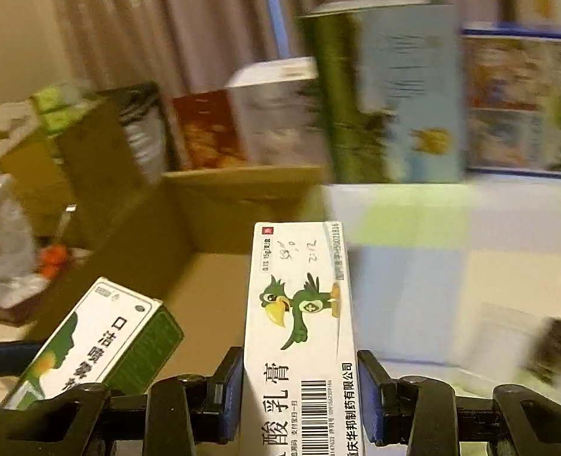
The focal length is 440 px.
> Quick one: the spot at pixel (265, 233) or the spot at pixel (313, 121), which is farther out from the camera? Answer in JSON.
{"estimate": "spot at pixel (313, 121)"}
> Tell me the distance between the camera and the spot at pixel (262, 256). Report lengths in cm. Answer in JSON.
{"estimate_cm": 16.3}
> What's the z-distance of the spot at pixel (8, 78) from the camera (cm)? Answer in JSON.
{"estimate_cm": 161.1}
